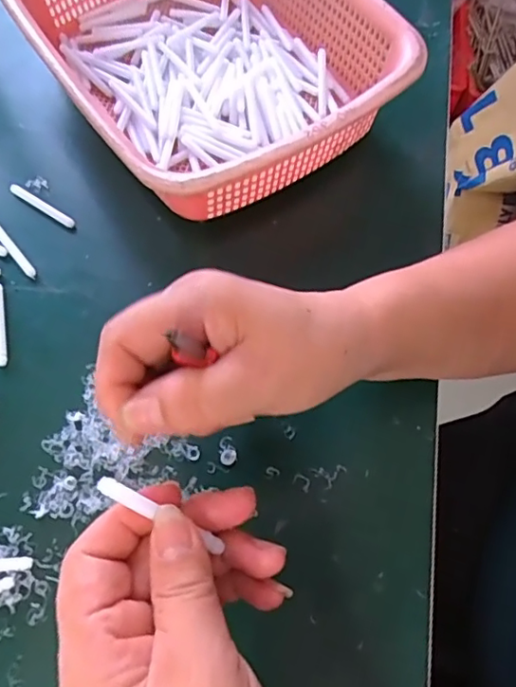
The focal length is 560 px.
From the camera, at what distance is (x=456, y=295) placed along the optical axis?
11.41 inches

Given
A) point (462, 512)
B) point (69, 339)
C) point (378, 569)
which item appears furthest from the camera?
point (462, 512)

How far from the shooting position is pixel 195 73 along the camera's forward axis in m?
0.424

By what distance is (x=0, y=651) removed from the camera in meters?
0.292

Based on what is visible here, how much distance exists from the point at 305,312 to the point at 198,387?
0.183ft

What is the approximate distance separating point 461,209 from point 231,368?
3.416 ft

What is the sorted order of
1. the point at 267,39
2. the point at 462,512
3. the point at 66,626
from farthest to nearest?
the point at 267,39, the point at 462,512, the point at 66,626

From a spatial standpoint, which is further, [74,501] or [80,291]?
[80,291]

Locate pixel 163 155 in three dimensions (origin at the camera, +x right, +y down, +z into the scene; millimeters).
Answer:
(-69, -137, 397)

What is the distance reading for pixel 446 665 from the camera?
402 millimetres

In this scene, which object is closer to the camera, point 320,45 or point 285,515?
point 285,515

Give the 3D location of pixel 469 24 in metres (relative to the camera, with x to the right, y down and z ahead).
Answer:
(0.512, -0.778, 1.315)

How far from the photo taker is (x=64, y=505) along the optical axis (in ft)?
1.043

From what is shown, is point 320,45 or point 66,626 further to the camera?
point 320,45

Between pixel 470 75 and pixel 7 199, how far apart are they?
3.762 ft

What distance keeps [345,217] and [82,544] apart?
31.0cm

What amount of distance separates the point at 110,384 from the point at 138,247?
190mm

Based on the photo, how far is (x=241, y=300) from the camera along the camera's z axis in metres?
0.222

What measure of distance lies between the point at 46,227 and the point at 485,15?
4.400 feet

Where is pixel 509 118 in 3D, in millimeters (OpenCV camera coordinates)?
(497, -445, 1077)

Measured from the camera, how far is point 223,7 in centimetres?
46.4

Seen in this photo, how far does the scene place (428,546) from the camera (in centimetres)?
30.9

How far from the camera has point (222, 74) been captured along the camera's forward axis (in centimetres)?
43.4
